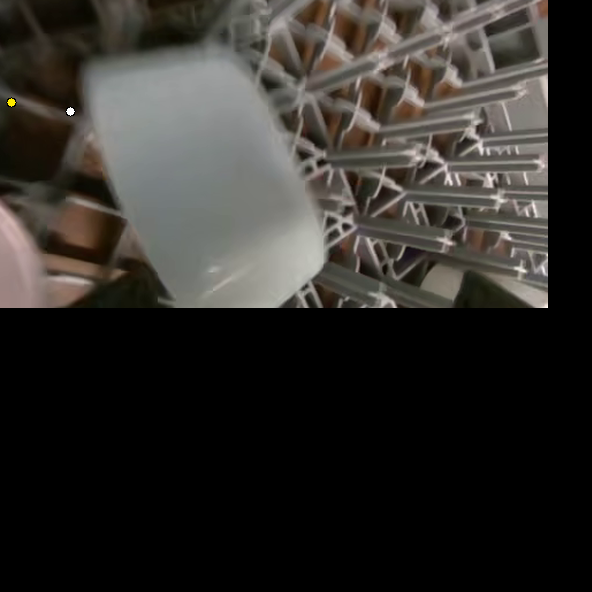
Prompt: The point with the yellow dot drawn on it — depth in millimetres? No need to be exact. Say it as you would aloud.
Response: One hundred ninety-nine millimetres.

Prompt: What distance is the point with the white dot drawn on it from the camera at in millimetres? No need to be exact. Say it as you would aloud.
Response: Two hundred nine millimetres.

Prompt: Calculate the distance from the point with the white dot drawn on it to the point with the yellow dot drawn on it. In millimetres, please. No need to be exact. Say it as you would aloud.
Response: Twenty-six millimetres.

